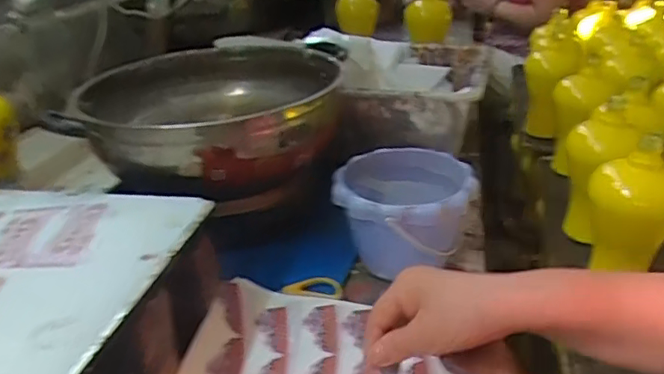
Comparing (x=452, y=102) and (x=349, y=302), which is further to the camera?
(x=452, y=102)

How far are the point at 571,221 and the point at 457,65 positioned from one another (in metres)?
0.478

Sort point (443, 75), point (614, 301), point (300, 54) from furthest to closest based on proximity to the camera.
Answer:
point (443, 75) → point (300, 54) → point (614, 301)

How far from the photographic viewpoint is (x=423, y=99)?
2.658 feet

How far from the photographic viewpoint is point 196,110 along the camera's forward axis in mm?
775

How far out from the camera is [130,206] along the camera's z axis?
0.556 m

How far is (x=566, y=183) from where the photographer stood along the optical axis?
1059 millimetres

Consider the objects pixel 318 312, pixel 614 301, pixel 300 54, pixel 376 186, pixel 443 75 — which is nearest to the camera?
pixel 614 301

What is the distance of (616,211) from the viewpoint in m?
0.650

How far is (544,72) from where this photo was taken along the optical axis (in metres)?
1.254

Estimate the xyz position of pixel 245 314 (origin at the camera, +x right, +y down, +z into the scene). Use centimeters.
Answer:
(-9.0, 13.2, 58.1)

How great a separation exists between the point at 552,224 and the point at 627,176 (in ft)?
1.783

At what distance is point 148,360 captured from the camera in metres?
0.458

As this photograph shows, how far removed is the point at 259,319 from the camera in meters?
0.585

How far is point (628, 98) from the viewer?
29.45 inches

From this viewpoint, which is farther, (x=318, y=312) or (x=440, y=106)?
(x=440, y=106)

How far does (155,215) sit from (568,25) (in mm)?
1312

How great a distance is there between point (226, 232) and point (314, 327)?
179 mm

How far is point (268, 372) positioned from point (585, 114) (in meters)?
0.817

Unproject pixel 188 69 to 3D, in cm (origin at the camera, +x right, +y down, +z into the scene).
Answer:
(-21.9, -17.8, 84.9)

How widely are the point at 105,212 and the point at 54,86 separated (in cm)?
77.6

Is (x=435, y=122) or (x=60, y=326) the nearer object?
(x=60, y=326)

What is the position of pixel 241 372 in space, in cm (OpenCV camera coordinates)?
(-8.5, 17.5, 52.5)
